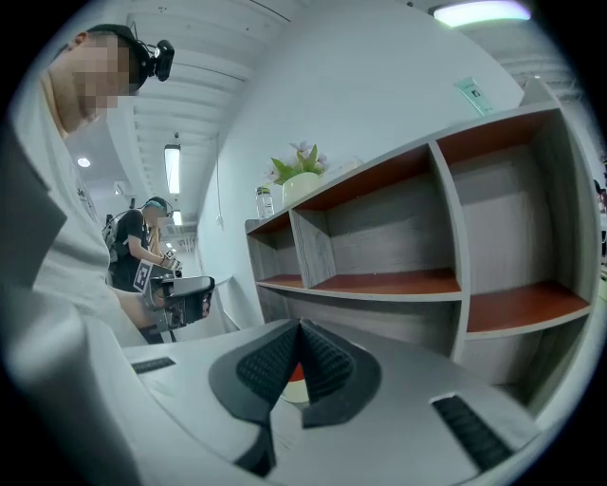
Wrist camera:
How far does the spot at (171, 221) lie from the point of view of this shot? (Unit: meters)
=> 2.80 m
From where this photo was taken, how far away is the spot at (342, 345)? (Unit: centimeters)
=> 7 cm
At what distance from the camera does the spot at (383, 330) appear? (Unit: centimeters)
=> 33 cm
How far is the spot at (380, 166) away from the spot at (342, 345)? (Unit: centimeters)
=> 25 cm
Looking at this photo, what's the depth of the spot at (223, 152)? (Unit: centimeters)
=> 126 cm
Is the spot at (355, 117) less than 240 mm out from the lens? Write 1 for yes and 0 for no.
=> 0
